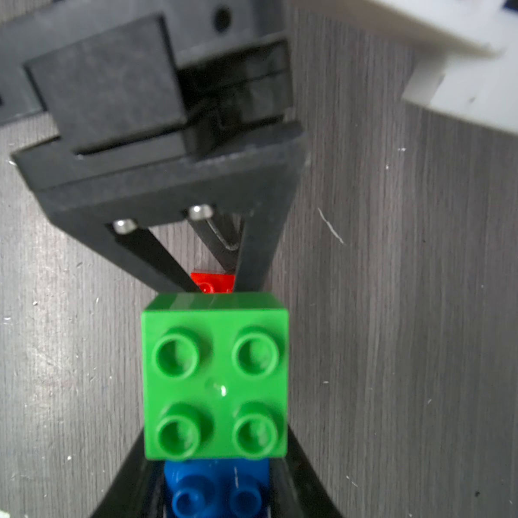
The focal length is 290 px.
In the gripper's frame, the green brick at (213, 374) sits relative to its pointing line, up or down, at 36 mm up.
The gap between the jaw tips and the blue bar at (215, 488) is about 18 mm.
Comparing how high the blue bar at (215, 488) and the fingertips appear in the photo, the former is lower.
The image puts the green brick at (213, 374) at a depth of 67 mm.
